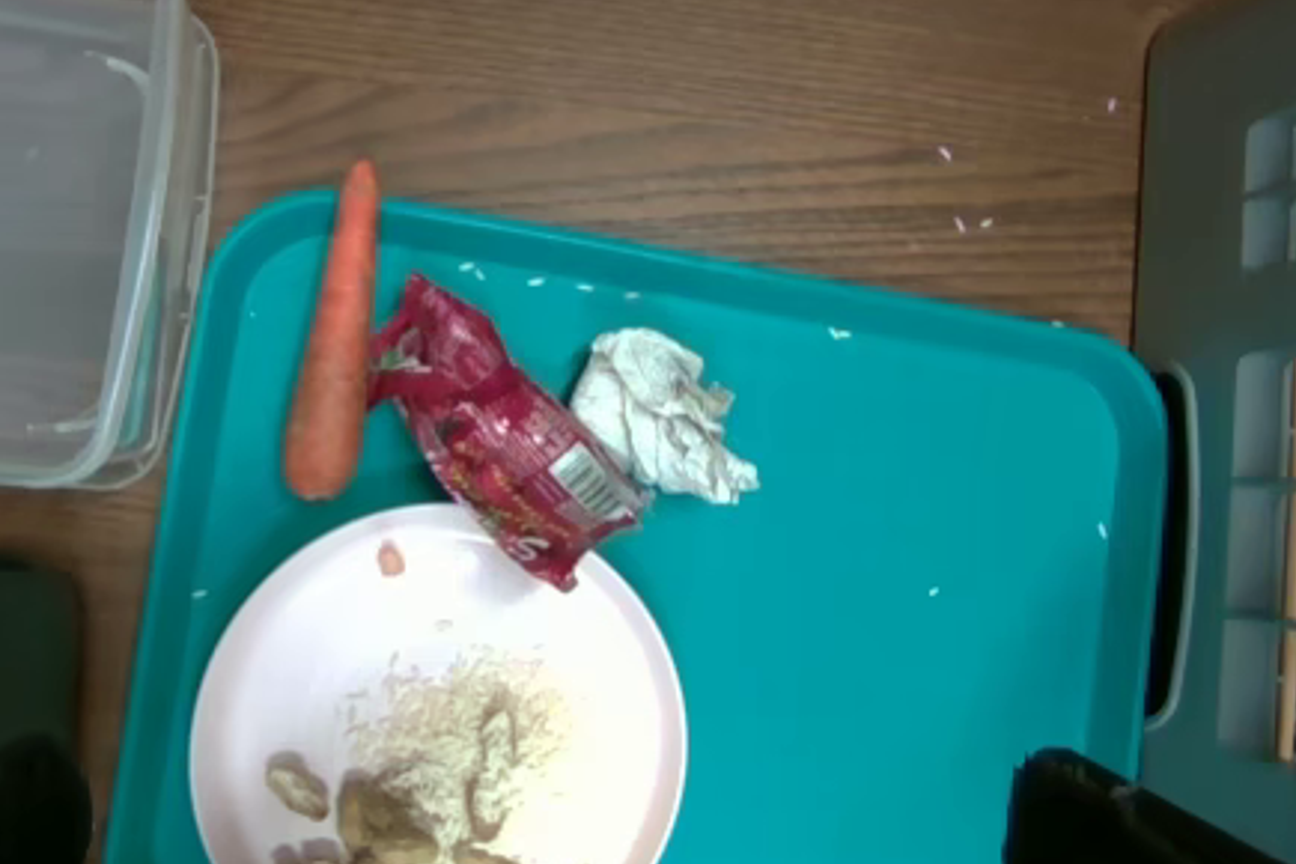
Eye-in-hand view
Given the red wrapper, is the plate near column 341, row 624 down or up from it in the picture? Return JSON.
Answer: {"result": "down"}
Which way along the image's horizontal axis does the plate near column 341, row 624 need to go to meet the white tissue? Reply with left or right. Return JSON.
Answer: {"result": "right"}
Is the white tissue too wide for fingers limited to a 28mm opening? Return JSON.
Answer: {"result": true}
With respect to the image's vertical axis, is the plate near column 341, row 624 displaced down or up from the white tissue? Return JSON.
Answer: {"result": "down"}
